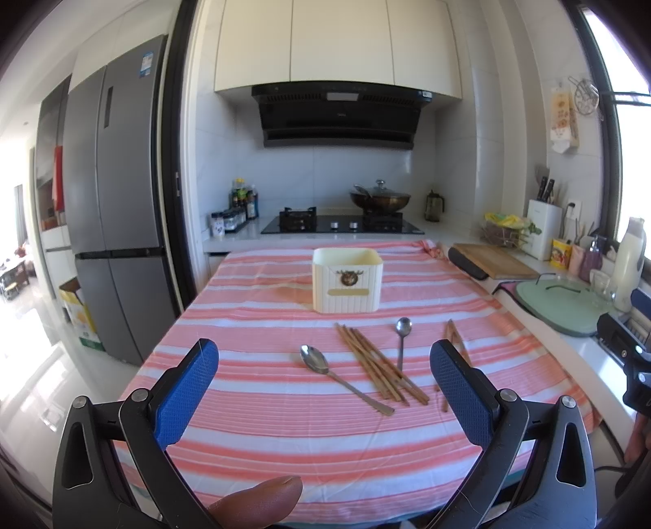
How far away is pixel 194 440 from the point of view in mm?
254

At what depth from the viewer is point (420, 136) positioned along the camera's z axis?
4.388 ft

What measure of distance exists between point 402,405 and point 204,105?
4.072 ft

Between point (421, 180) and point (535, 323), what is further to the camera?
point (421, 180)

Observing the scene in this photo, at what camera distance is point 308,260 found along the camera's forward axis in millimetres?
921

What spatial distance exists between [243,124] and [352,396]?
1.54 metres

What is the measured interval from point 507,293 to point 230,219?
3.643 feet

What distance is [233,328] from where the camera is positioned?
0.52m

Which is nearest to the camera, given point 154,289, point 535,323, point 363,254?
point 535,323

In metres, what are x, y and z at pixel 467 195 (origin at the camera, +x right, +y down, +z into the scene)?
(0.722, -0.368, 1.069)

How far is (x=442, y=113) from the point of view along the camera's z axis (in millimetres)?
1160

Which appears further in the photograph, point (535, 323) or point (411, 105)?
point (411, 105)

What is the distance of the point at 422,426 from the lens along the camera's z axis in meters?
0.28

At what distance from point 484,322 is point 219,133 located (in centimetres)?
135.4

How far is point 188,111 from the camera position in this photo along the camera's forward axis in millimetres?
728

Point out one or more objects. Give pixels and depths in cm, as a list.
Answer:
- striped counter (252, 431): 28.5 cm

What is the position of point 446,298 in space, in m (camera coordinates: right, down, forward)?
(0.341, 0.081, 0.630)

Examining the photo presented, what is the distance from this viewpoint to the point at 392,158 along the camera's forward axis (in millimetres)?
1400
